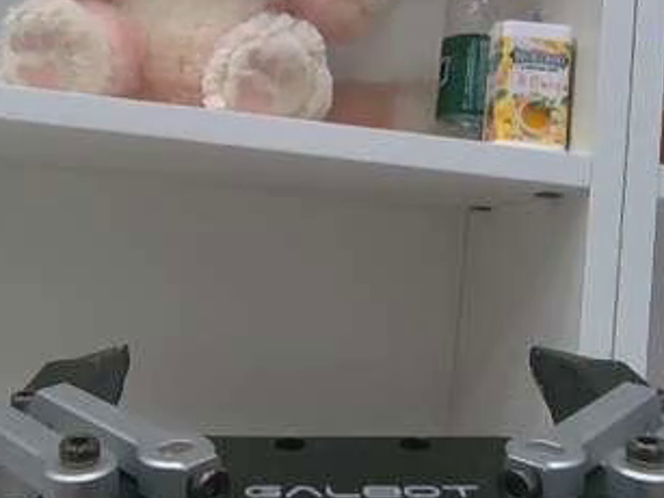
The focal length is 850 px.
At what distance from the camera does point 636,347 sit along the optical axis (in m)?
0.46

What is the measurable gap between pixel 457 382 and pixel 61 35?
40.2cm

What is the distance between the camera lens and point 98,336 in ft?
2.16

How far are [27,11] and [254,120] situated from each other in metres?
0.14

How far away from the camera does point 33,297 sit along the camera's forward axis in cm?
65.2

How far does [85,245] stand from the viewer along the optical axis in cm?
65.7

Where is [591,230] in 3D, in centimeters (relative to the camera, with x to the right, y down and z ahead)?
(13.8, -1.1, 45.9)

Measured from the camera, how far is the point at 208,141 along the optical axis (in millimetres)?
434

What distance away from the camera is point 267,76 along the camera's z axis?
17.90 inches

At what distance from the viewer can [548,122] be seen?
0.49m

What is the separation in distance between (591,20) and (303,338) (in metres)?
0.33

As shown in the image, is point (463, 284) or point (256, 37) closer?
point (256, 37)

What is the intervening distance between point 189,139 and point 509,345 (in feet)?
0.85

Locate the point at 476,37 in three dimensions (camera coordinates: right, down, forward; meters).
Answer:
(0.094, -0.137, 0.545)

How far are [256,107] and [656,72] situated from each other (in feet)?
0.72

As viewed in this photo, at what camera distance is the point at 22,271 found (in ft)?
2.14

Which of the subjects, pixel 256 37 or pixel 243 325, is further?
pixel 243 325

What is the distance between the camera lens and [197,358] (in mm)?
668

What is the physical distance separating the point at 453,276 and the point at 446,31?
21.3cm

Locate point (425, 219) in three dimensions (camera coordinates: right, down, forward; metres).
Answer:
(0.074, -0.025, 0.690)

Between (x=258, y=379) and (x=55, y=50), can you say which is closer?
(x=55, y=50)
